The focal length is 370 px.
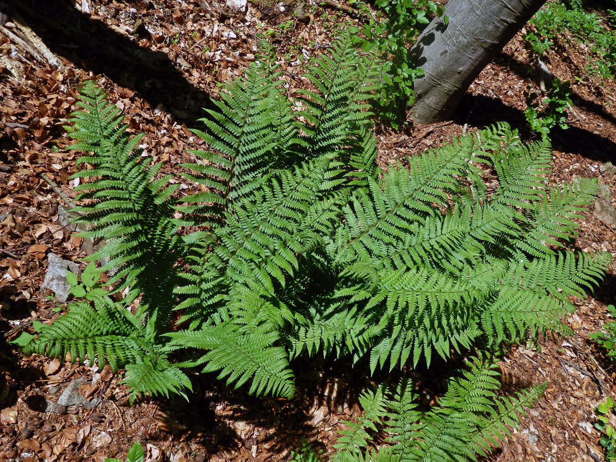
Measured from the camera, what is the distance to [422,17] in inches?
155

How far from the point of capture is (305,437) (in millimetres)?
2689

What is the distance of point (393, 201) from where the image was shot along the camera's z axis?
268 centimetres

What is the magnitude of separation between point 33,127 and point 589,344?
222 inches

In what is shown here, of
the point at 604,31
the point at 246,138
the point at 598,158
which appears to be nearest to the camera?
the point at 246,138

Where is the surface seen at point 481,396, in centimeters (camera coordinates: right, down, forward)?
(130, 124, 279)

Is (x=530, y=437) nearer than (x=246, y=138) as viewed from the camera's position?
No

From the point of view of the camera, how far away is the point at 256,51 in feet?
14.6

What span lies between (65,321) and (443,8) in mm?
4321

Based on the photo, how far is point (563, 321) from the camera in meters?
4.05

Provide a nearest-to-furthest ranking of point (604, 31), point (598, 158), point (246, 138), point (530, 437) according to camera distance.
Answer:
point (246, 138) < point (530, 437) < point (598, 158) < point (604, 31)

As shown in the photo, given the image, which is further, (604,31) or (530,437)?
(604,31)

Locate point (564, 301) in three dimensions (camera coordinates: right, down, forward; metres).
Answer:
(1.80, 0.50, 2.62)

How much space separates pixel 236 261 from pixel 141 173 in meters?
0.78

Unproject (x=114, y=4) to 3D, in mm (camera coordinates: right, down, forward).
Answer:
(-1953, -2285, 3770)

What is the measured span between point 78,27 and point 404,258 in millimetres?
3611

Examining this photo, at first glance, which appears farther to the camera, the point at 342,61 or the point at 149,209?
the point at 342,61

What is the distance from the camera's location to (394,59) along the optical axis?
13.4 ft

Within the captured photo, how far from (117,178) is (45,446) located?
1596 millimetres

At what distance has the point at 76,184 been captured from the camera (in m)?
2.95

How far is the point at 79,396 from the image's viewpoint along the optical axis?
7.68 ft

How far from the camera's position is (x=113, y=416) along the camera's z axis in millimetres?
2365

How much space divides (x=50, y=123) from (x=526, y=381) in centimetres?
467
